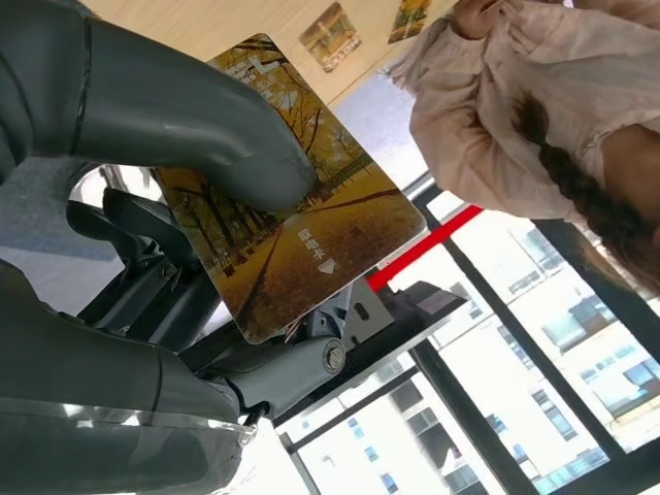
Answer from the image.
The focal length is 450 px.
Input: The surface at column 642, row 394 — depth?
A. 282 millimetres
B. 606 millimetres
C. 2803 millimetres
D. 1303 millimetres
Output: C. 2803 millimetres
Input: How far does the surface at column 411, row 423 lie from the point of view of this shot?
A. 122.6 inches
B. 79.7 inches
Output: A. 122.6 inches
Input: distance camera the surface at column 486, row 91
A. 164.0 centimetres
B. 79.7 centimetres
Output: B. 79.7 centimetres
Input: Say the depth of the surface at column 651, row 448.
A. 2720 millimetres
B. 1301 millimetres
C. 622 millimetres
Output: A. 2720 millimetres
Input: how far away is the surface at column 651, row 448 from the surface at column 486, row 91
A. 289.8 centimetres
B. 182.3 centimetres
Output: A. 289.8 centimetres
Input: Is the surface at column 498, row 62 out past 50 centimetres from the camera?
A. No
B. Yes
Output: B. Yes
